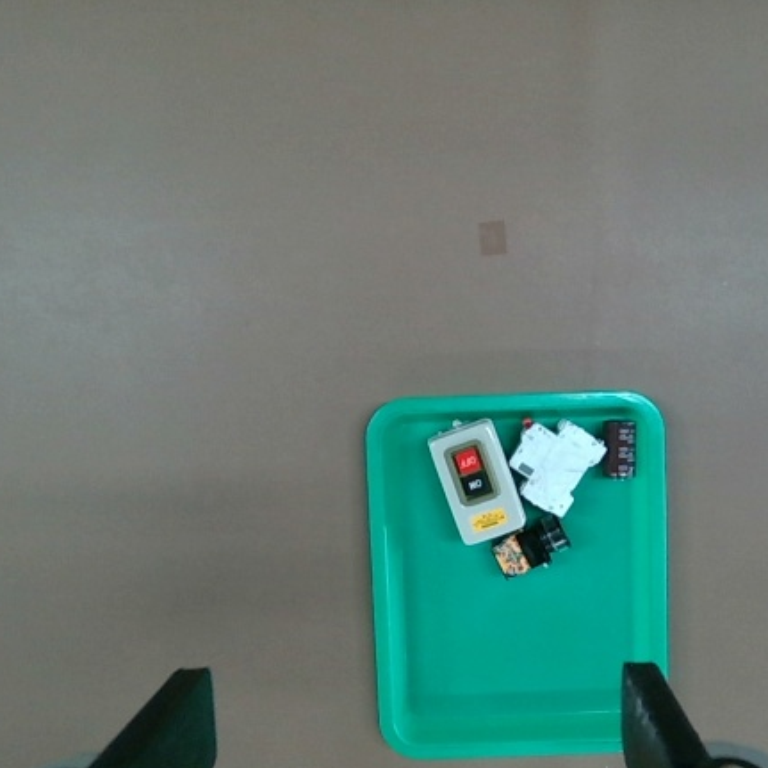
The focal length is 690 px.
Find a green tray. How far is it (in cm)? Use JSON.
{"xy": [408, 694], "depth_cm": 64.8}
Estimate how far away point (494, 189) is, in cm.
61.6
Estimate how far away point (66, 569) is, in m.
0.645
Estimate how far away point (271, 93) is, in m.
0.609
